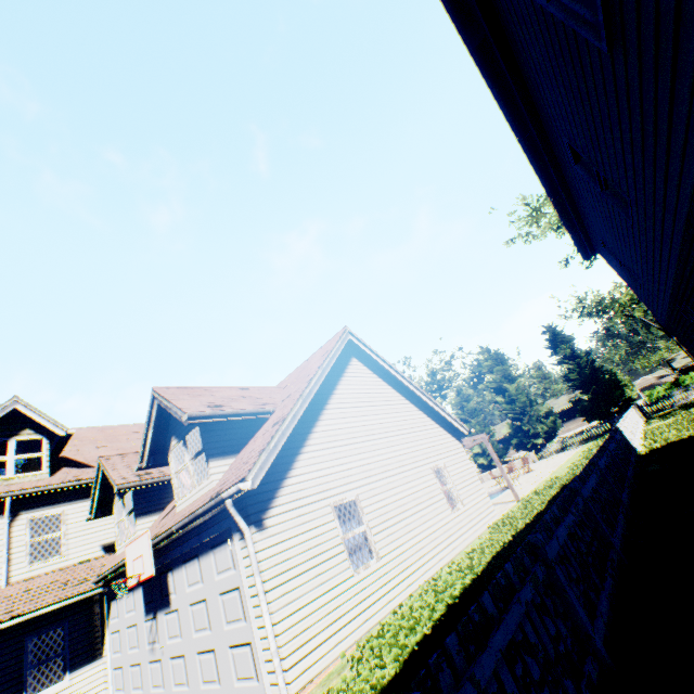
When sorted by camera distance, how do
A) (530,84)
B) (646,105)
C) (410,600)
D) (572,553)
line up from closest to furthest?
(646,105) < (572,553) < (530,84) < (410,600)

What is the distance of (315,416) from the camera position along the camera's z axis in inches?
374

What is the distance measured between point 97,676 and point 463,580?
12387mm

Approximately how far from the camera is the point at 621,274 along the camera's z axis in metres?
10.7

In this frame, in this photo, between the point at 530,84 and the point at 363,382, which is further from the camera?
the point at 363,382

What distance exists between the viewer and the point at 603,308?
51656mm

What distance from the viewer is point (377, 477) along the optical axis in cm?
988

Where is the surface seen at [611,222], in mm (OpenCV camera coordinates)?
(5368, -2524, 7055)

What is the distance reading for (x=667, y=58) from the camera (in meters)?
2.31

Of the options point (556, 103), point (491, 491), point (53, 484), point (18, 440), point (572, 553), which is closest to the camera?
point (572, 553)

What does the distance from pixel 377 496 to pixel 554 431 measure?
36.0 meters

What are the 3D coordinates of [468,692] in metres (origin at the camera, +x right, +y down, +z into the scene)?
(0.73, 2.07, 2.08)

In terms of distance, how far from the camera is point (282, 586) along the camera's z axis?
6.46 m

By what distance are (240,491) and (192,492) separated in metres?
3.17

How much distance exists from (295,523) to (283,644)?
6.44ft

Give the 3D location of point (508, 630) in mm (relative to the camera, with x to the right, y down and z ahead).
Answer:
(1223, 2153, 2635)

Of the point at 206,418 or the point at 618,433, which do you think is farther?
the point at 618,433

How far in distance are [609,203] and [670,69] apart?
447 cm

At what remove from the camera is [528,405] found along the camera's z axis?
1500 inches

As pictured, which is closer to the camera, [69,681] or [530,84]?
[530,84]

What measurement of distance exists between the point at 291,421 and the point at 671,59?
25.7 ft

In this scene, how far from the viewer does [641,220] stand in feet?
17.2

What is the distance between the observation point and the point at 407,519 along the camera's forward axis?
973 centimetres
